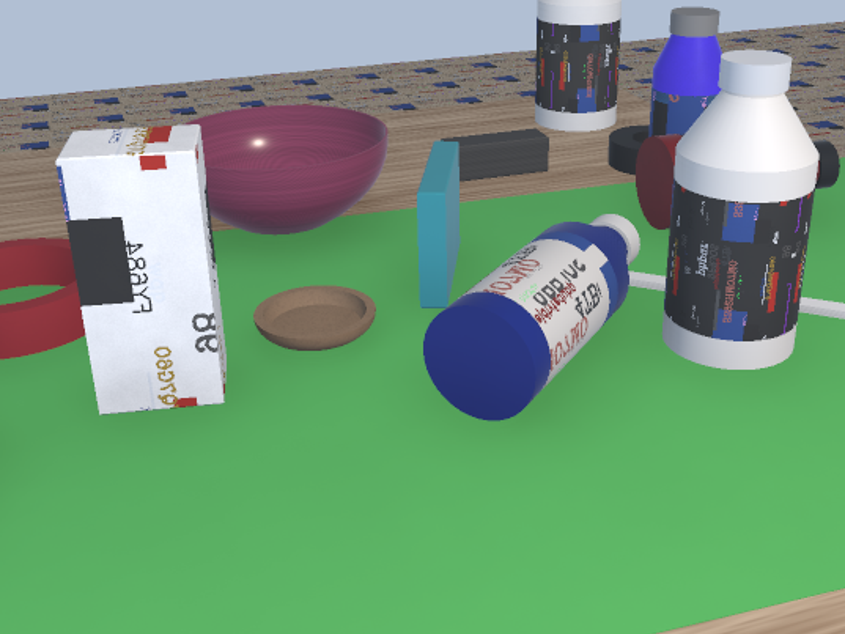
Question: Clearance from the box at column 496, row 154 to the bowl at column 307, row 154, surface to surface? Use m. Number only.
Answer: 0.058

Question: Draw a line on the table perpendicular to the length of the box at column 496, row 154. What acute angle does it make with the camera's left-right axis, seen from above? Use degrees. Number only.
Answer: 74

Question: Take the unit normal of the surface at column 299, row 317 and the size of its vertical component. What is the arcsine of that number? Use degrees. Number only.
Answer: 90

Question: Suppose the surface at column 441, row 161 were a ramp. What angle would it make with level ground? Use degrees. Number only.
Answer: 0

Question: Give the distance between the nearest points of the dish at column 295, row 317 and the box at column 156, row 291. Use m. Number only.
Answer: 0.021

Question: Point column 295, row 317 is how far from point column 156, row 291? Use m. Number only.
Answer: 0.110

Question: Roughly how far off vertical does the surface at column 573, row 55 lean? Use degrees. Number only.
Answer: 0

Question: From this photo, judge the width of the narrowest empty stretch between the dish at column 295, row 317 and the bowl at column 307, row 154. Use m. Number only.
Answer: 0.071

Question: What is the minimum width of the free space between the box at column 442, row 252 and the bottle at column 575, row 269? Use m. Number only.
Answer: 0.038

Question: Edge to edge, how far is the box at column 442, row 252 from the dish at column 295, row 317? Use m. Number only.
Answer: 0.025

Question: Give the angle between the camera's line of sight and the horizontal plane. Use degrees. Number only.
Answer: 26

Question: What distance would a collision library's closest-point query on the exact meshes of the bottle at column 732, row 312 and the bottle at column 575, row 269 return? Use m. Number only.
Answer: 0.017

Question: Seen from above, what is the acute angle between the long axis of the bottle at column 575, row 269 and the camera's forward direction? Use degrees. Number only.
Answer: 32

